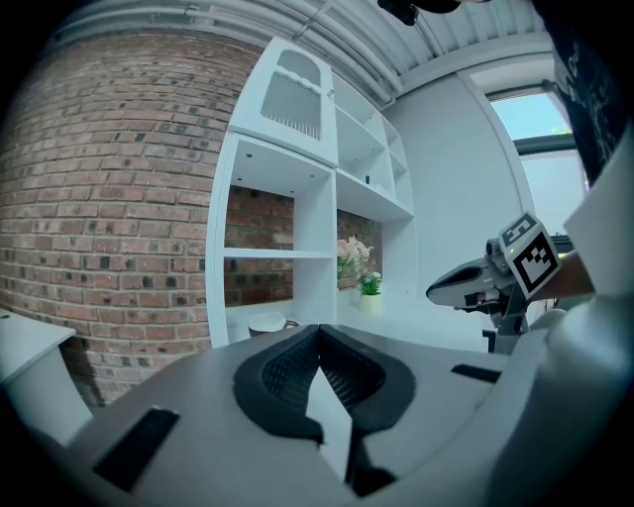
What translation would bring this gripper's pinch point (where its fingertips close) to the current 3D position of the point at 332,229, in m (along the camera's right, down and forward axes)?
(0.032, -0.116, 0.282)

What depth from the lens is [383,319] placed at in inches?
20.93

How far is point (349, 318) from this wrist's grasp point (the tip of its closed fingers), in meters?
0.509

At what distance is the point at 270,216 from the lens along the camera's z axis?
0.608 metres

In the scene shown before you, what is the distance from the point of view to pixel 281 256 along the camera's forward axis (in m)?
0.301

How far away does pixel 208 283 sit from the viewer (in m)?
0.217

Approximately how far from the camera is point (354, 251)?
529mm

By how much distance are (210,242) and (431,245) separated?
3.297 ft

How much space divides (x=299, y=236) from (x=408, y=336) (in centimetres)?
48.9

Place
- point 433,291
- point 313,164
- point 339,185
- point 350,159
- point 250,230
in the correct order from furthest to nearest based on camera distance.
point 350,159, point 250,230, point 339,185, point 313,164, point 433,291

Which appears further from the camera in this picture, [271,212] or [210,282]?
[271,212]

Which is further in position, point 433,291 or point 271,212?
point 271,212

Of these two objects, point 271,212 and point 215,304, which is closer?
point 215,304

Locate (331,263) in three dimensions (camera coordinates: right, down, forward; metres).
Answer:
(0.037, 0.030, 0.391)

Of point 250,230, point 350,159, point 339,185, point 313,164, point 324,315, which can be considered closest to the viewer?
point 313,164

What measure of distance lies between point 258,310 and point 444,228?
102.0cm

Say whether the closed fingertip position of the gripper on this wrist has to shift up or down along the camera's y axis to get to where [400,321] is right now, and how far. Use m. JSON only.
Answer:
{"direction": "down", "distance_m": 0.209}

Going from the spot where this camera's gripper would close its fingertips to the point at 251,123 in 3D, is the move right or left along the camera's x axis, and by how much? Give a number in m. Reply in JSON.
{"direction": "left", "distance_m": 0.150}

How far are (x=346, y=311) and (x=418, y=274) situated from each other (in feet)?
1.738

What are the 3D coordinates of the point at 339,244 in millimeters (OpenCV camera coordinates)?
(77, -30, 515)

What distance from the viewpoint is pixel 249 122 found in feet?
0.800

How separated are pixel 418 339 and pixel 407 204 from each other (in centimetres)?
79.1

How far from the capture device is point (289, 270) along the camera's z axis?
0.655 m

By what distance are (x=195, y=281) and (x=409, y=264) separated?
3.551 ft

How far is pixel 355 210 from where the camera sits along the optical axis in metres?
0.784

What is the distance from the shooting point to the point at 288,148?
31.3 centimetres

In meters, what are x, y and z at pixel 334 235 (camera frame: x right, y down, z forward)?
(0.046, -0.046, 0.393)
